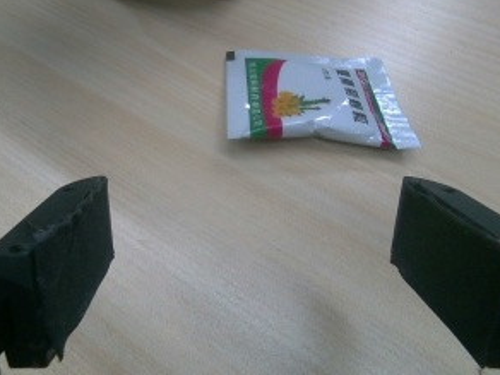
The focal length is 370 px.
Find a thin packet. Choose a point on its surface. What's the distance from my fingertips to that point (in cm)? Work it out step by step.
Where the fingertips would meet: pixel (248, 191), depth ~ 11.2 cm
Thin packet: pixel (298, 96), depth ~ 17.1 cm
Ahead = object depth - fingertip depth = 17.1 - 11.2 = 5.9 cm
Right of the fingertips ~ 2.8 cm
Down from the fingertips ~ -4.0 cm
Total distance = sqrt(ahead**2 + right**2 + down**2) = sqrt(5.9**2 + 2.8**2 + (-4.0)**2) = 7.7 cm
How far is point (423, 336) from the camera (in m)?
0.120
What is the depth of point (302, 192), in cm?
15.2
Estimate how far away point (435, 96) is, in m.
0.189
